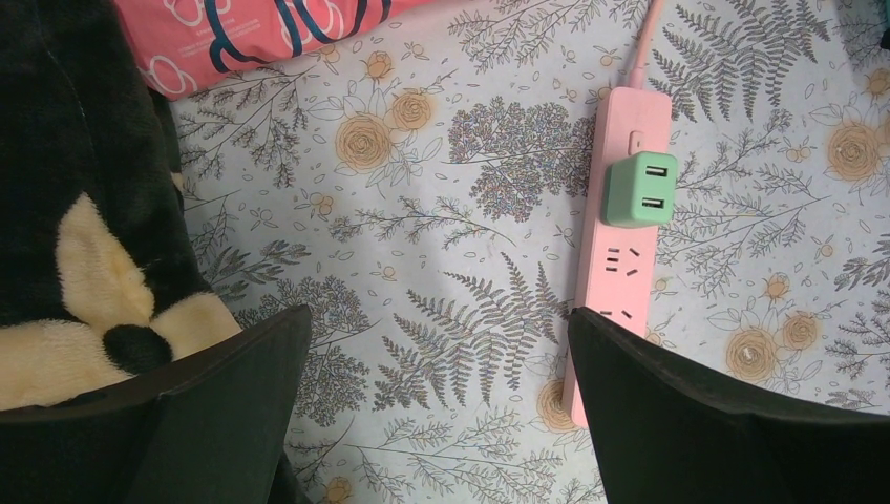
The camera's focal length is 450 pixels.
[request] The teal plug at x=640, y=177 narrower than 20mm? Write 1 for yes and 0 for no.
[reply] 0
[request] Which direction in the image, down or up, should the teal plug be moved toward the pink power strip?
[reply] Down
